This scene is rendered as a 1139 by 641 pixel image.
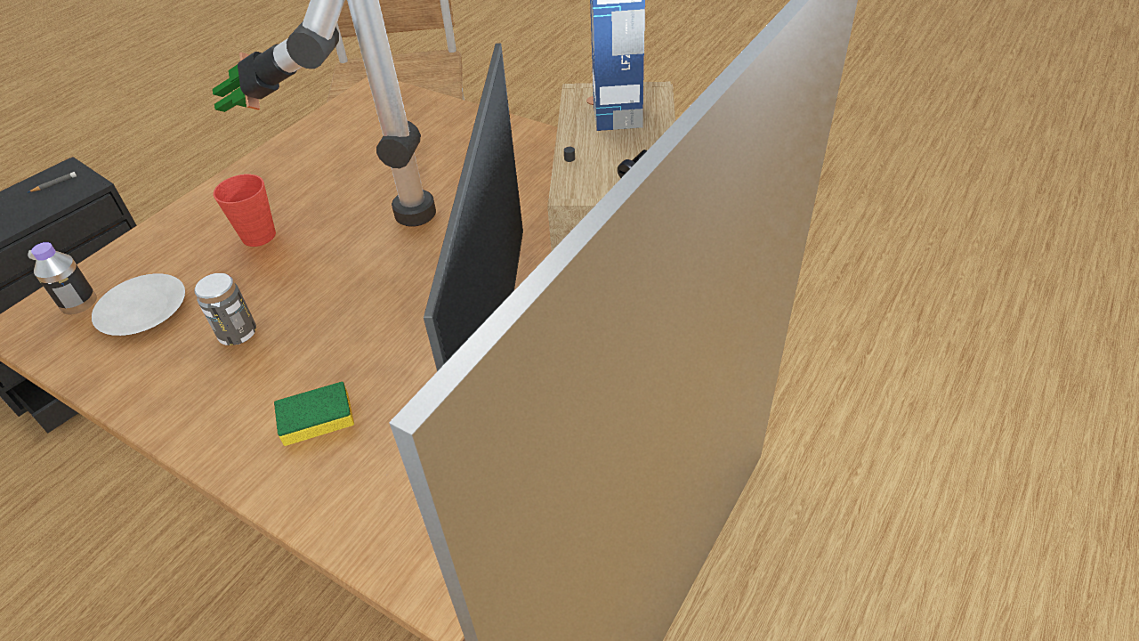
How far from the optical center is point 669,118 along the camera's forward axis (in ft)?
3.998

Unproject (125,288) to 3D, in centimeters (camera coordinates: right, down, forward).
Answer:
(-76.4, -5.6, 134.3)

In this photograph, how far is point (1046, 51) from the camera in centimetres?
345.2

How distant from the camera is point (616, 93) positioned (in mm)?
1161

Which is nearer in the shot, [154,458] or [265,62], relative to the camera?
[154,458]

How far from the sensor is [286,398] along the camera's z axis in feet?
3.695

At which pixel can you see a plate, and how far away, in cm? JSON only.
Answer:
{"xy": [138, 304], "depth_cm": 132.3}

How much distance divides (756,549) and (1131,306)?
1.458m

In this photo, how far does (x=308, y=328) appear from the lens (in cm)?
126.7

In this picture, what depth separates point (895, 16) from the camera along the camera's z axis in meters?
3.765

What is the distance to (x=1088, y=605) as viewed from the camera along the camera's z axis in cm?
171.2

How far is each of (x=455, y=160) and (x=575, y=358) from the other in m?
0.974

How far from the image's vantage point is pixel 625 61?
44.31 inches

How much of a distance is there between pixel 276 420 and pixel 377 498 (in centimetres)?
19.6

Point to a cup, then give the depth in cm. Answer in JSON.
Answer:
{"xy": [246, 212], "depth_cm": 136.2}

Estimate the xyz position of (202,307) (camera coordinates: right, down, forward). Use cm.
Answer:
(-56.0, -2.0, 118.9)

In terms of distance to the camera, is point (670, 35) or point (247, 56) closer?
point (247, 56)

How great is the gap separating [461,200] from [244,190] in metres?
0.805

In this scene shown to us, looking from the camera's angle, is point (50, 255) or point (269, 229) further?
point (269, 229)
